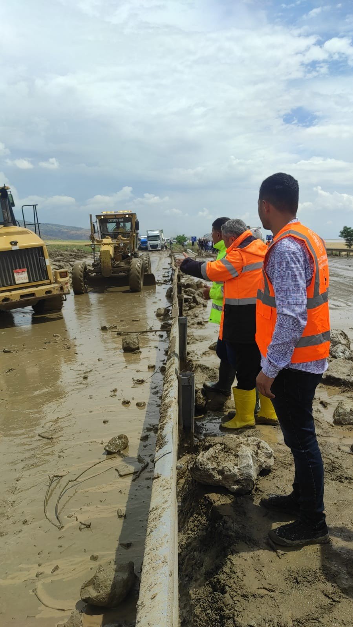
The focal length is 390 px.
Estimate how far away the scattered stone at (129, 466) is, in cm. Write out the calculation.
Endpoints: (116, 471), (141, 464)
Actual span ~ 21.8 cm
Span in the image = sqrt((141 - 116)**2 + (471 - 464)**2) = 26 px
Distance = focal length * actual span / span in the image = 390 * 21.8 / 26 = 327.0 cm
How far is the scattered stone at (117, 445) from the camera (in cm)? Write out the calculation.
Endpoints: (104, 451), (128, 439)
Actual span ~ 24.1 cm
Span in the image = sqrt((128 - 104)**2 + (451 - 439)**2) = 27 px
Distance = focal length * actual span / span in the image = 390 * 24.1 / 27 = 348.1 cm
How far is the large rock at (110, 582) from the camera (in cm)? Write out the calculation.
Endpoints: (81, 586), (133, 585)
Actual span ~ 27.2 cm
Span in the image = sqrt((133 - 81)**2 + (586 - 585)**2) = 52 px
Distance = focal length * actual span / span in the image = 390 * 27.2 / 52 = 204.0 cm
